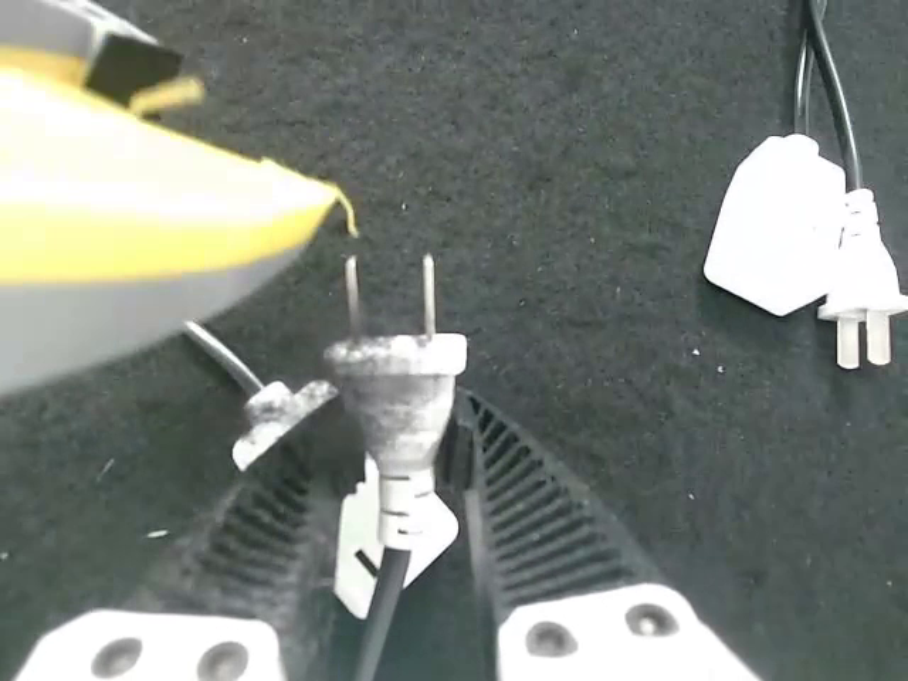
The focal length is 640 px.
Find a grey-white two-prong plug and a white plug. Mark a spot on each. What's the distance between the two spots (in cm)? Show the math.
Grey-white two-prong plug: pixel (395, 382), depth ~ 11.2 cm
White plug: pixel (866, 294), depth ~ 18.4 cm
Gap across the image ~ 13.0 cm
Depth gap = 18.4 - 11.2 = 7.2 cm
Straight-line distance = sqrt(gap across the image**2 + depth gap**2) = sqrt(13.0**2 + 7.2**2) = 14.9 cm
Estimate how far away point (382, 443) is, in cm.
11.6
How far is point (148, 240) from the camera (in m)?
0.06
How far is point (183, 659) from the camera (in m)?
0.07
